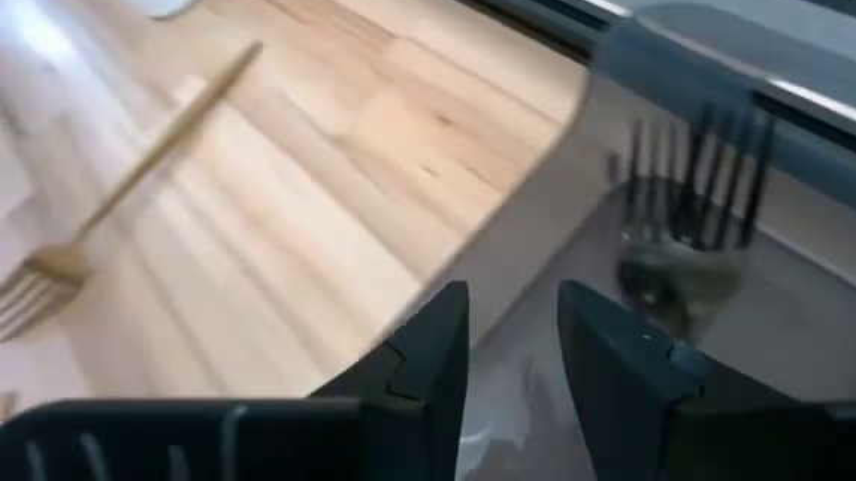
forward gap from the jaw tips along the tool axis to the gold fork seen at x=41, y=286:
0.13 meters
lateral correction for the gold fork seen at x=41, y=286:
Left
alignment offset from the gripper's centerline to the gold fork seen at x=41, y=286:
0.24 meters to the left, then 0.07 meters down
